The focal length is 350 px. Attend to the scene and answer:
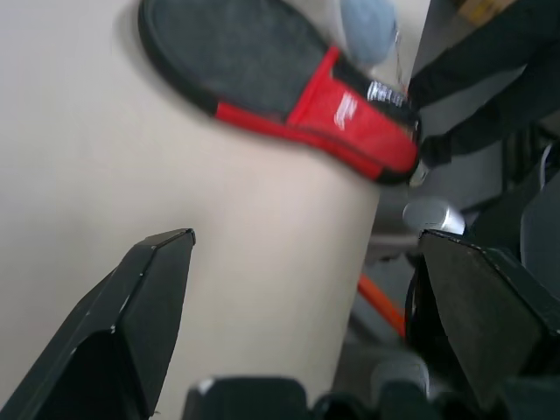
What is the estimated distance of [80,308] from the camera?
0.063 meters

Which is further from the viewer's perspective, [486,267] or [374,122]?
[374,122]

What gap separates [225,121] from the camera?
0.257m

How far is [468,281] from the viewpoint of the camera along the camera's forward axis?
8.1cm

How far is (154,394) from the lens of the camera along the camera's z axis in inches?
2.75

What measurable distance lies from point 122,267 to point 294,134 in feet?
0.732

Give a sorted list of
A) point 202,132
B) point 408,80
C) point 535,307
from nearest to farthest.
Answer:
point 535,307 → point 202,132 → point 408,80

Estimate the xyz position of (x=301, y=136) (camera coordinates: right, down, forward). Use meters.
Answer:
(0.017, -0.061, 0.279)

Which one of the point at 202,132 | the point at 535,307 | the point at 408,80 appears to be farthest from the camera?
the point at 408,80

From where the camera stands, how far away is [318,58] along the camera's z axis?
312 millimetres

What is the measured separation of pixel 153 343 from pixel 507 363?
70mm

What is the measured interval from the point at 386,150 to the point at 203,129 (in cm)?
15.0

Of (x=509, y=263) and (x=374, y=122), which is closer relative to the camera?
(x=509, y=263)

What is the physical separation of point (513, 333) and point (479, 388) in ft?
0.056

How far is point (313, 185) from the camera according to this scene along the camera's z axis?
0.897ft

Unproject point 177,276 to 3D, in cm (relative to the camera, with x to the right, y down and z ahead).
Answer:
(-2.6, 1.7, 8.8)

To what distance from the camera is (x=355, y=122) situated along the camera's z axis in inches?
11.45

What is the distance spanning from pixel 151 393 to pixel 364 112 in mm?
277

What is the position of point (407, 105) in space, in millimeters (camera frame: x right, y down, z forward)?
(122, -102, 330)

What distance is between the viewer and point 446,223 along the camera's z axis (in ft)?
1.570

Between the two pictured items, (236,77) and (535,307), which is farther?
(236,77)

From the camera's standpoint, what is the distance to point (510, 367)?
65 mm
